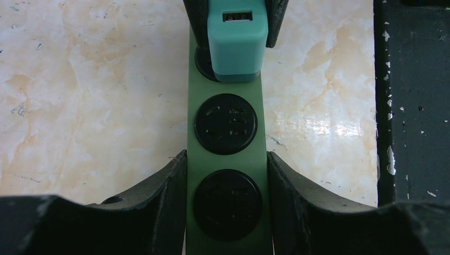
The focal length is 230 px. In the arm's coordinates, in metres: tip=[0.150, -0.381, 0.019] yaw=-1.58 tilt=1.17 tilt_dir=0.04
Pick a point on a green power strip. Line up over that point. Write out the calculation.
Green power strip: pixel (247, 161)
Spot straight below the gripper: (228, 157)
Offset right in the image: about 0.013 m
Offset up in the image: about -0.006 m
Image right, in the arm's axes = (cos(yaw), sin(yaw)) = (cos(-1.58), sin(-1.58)) = (-0.009, -1.000)
Image up, in the arm's axes = (-sin(yaw), cos(yaw)) = (1.000, -0.009)
Move = offset right * image right + offset up * image up = 0.013 * (-0.009, -1.000) + (-0.006) * (1.000, -0.009) = (-0.006, -0.013) m
Goal = tip + move = (0.150, -0.381) + (-0.006, -0.013) = (0.144, -0.394) m
Distance to move = sqrt((-0.006)^2 + (-0.013)^2) = 0.014 m
Lined up already (within 0.02 m)? 0.014 < 0.02, so yes
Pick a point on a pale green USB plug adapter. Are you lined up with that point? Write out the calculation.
Pale green USB plug adapter: pixel (238, 26)
Spot straight below the gripper: (228, 157)
Offset right in the image: about 0.012 m
Offset up in the image: about 0.041 m
Image right, in the arm's axes = (cos(yaw), sin(yaw)) = (cos(-1.58), sin(-1.58)) = (-0.009, -1.000)
Image up, in the arm's axes = (-sin(yaw), cos(yaw)) = (1.000, -0.009)
Move = offset right * image right + offset up * image up = 0.012 * (-0.009, -1.000) + 0.041 * (1.000, -0.009) = (0.041, -0.012) m
Goal = tip + move = (0.150, -0.381) + (0.041, -0.012) = (0.191, -0.393) m
Distance to move = sqrt(0.041^2 + (-0.012)^2) = 0.043 m
Lined up (within 0.02 m)? 0.043 >= 0.02, so no
